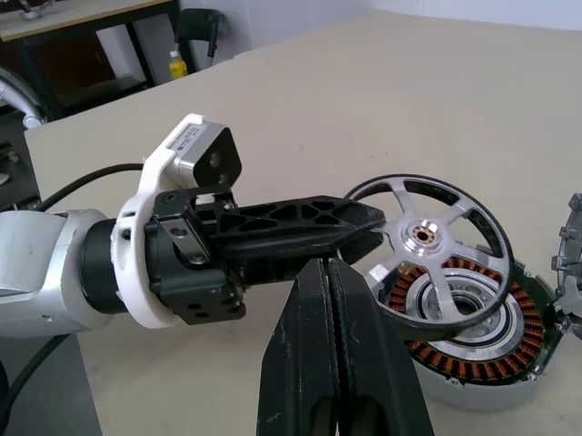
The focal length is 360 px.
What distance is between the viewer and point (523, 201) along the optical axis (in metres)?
0.276

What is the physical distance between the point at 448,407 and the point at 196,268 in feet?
0.458

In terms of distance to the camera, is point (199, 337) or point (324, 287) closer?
point (324, 287)

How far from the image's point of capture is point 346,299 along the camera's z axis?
7.7cm

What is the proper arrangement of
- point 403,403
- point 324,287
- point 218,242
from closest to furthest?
point 403,403
point 324,287
point 218,242

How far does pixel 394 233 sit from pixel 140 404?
0.168m

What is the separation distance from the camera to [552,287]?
0.712 feet

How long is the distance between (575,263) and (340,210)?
4.74 inches

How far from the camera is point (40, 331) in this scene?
0.168 meters

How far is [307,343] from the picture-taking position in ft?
0.218

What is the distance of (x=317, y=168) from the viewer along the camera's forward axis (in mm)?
358

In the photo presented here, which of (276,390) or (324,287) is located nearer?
(276,390)

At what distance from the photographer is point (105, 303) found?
166 millimetres

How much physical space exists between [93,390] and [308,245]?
6.59 inches

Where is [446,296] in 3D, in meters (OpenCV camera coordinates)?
(0.068, 0.034, 0.152)

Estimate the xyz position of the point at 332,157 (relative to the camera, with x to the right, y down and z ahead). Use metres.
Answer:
(0.047, -0.061, 0.371)

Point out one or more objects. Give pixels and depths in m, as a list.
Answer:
- housing [482, 349]: 0.170 m
- lid [568, 246]: 0.178 m
- rotor [436, 250]: 0.159 m

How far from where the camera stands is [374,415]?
58mm
